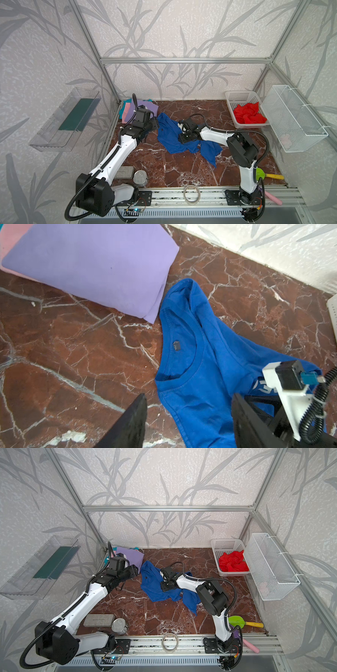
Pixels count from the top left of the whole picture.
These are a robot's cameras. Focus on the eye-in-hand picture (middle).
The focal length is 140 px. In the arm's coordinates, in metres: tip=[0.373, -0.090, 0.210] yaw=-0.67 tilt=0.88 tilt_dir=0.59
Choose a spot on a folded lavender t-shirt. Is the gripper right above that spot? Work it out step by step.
Folded lavender t-shirt: at (91, 259)
Spot straight below the gripper: (151, 386)
Gap right in the picture ≈ -0.121 m
Gap up in the picture ≈ 0.188 m
Picture right, in the arm's axes = (cos(yaw), sin(yaw)) = (cos(-0.67), sin(-0.67)) = (0.784, -0.621)
Picture up, in the arm's axes = (-sin(yaw), cos(yaw)) = (0.621, 0.784)
Move = gap right * picture right + gap up * picture up = -0.121 * (0.784, -0.621) + 0.188 * (0.621, 0.784) = (0.022, 0.223) m
Goal = tip + move = (0.373, -0.090) + (0.022, 0.223) = (0.395, 0.133) m
Distance to move = sqrt(0.022^2 + 0.223^2) = 0.224 m
Lined up (within 0.02 m)? 0.224 >= 0.02, so no
